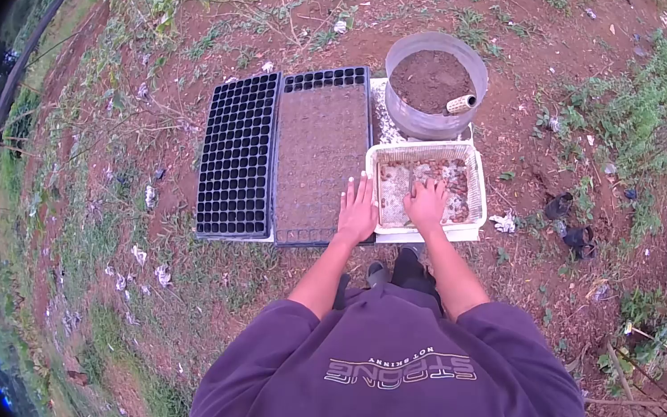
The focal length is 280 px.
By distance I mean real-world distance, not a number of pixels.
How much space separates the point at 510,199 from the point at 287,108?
1230 mm

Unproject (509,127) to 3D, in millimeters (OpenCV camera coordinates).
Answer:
(1033, -492, 1340)

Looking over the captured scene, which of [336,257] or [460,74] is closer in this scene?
[336,257]

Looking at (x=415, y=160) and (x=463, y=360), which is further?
(x=415, y=160)

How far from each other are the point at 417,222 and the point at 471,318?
0.289m

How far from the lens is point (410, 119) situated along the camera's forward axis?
61.1cm

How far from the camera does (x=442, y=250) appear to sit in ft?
1.586

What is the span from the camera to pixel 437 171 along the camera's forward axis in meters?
0.694

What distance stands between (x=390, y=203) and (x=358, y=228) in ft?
0.578

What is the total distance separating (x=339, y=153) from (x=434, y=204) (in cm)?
28.9

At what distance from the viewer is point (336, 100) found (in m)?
0.751

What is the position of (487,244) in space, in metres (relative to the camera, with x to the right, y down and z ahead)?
(0.805, 0.193, 1.272)

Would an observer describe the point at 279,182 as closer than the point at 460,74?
No

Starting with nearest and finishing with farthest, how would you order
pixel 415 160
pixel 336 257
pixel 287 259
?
pixel 336 257
pixel 415 160
pixel 287 259

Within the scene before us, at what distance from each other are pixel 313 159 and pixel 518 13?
2017 mm

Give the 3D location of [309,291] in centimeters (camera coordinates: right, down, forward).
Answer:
(-4.2, 13.2, 42.4)

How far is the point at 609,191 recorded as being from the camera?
102.4cm

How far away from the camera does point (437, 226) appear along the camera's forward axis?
1.811 feet

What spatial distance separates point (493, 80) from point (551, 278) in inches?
49.77

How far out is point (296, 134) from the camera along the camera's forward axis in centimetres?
75.7

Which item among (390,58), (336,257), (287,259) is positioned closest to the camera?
(336,257)

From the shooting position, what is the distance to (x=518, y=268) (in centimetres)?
119.9

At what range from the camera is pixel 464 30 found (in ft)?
4.479
